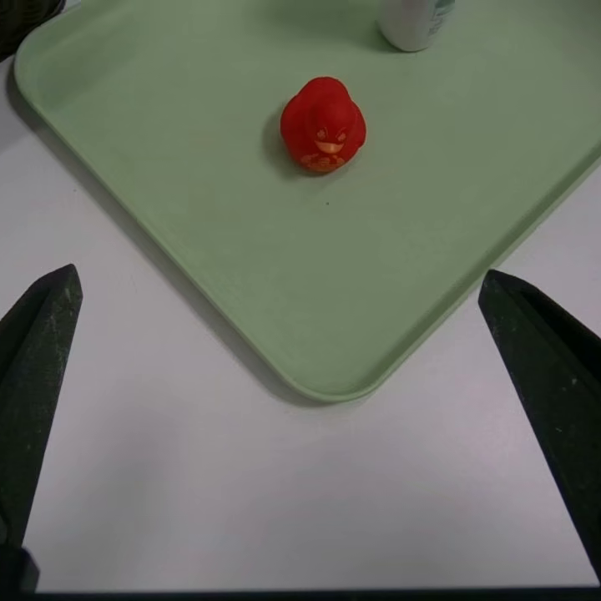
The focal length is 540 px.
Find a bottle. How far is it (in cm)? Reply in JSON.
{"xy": [398, 26], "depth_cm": 31.8}
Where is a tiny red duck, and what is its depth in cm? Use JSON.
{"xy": [320, 126], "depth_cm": 27.2}
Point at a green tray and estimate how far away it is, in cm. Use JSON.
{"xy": [335, 260], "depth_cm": 28.7}
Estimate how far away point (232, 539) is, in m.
0.243
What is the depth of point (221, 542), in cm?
24.2
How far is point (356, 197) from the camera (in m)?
0.300
